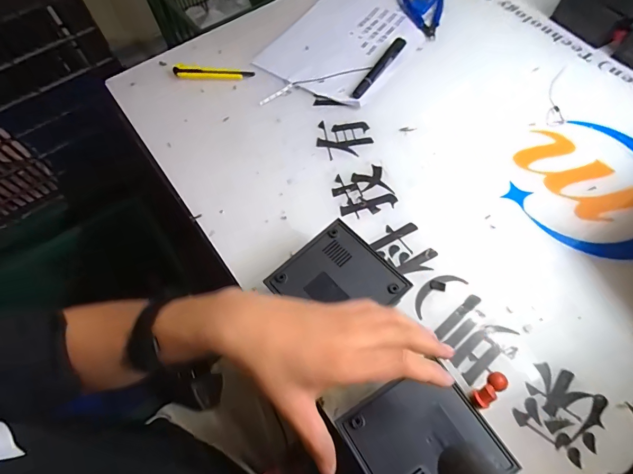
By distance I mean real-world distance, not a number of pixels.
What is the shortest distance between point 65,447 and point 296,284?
22.0 centimetres

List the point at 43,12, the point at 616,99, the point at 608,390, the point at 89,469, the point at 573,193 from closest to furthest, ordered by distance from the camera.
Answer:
the point at 89,469 < the point at 608,390 < the point at 573,193 < the point at 616,99 < the point at 43,12

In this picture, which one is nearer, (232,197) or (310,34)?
(232,197)

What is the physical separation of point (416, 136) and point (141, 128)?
15.79 inches

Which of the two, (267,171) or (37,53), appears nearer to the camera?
(267,171)

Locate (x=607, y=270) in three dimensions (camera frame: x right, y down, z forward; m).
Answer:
(0.342, 0.039, 0.428)

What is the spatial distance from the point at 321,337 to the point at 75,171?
0.842 metres

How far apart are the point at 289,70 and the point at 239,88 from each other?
85 mm

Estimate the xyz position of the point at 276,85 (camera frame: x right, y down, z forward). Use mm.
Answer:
(-63, -238, 571)

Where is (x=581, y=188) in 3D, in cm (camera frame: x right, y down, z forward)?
(34.4, -6.4, 47.3)

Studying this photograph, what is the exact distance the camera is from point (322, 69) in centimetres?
58.5

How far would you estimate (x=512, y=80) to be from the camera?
22.61 inches

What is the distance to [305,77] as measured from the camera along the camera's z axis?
22.76 inches

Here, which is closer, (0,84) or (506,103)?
(506,103)

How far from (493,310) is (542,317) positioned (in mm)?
52

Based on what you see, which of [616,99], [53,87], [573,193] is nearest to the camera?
[573,193]

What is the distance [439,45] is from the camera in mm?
614

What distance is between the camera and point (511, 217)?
45.9cm

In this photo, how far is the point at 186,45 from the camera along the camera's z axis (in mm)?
608

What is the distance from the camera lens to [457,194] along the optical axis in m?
0.472

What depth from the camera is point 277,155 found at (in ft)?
1.661

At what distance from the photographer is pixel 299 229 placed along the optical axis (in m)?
0.466

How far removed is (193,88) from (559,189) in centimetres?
54.8
